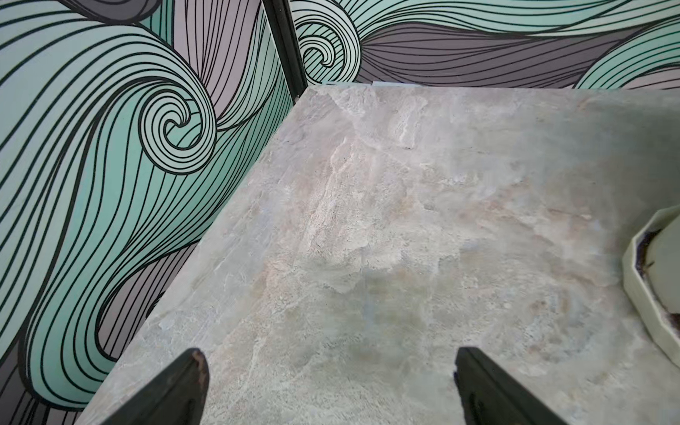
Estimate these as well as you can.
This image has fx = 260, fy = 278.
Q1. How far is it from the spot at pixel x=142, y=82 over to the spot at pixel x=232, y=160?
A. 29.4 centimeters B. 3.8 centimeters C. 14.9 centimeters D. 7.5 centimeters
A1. C. 14.9 centimeters

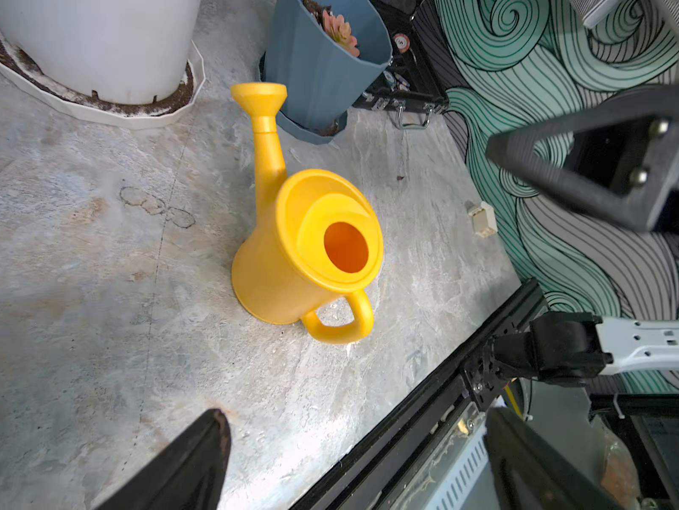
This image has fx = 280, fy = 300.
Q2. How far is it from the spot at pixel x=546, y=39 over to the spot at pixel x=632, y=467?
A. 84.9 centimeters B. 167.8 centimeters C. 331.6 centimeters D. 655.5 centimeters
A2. A. 84.9 centimeters

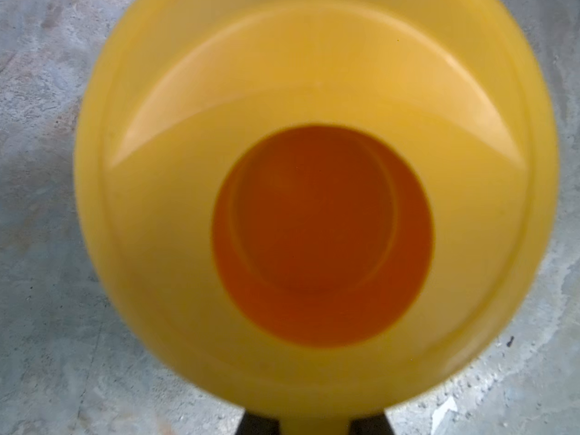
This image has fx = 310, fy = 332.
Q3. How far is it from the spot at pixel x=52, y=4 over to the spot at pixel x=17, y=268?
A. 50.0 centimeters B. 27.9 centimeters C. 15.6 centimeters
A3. C. 15.6 centimeters

